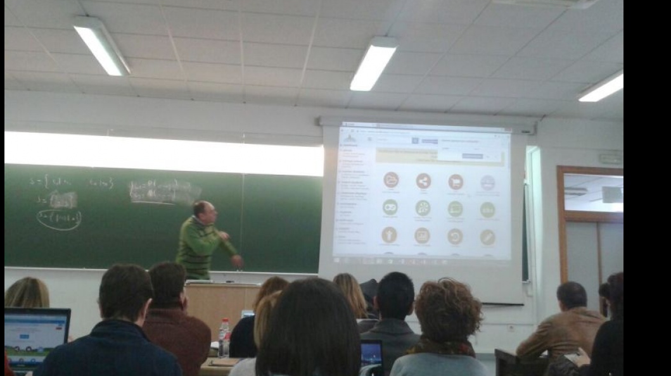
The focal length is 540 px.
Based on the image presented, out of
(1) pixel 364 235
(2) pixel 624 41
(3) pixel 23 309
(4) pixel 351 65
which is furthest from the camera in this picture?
(1) pixel 364 235

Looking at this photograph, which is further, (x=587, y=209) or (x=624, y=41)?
(x=587, y=209)

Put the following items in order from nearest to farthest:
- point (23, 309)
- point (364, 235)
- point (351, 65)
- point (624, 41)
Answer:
1. point (624, 41)
2. point (23, 309)
3. point (351, 65)
4. point (364, 235)

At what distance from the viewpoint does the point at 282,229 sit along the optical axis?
6.00 m

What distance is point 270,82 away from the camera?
5413mm

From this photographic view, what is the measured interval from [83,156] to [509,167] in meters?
4.82

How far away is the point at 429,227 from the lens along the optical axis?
20.1ft

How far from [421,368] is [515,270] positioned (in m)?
4.71

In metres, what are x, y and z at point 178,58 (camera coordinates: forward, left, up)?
(4.82, 1.42, 1.17)

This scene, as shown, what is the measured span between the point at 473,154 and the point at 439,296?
4.41 metres

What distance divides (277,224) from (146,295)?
4.02 meters

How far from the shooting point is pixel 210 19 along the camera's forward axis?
4.05 meters

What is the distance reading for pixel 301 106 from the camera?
6188mm

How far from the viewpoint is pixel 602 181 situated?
689 cm

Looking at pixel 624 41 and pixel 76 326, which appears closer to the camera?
pixel 624 41

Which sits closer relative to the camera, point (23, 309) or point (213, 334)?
point (23, 309)

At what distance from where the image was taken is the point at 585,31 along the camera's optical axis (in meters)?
4.26

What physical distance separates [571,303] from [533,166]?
11.1 ft

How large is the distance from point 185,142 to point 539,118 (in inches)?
165

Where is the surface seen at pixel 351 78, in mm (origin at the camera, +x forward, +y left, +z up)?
(5257, -159, 1070)

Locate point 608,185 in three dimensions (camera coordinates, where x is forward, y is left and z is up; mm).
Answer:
(6880, -3418, 35)

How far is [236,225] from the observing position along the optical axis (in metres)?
5.92

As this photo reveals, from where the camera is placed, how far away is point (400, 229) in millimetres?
6079
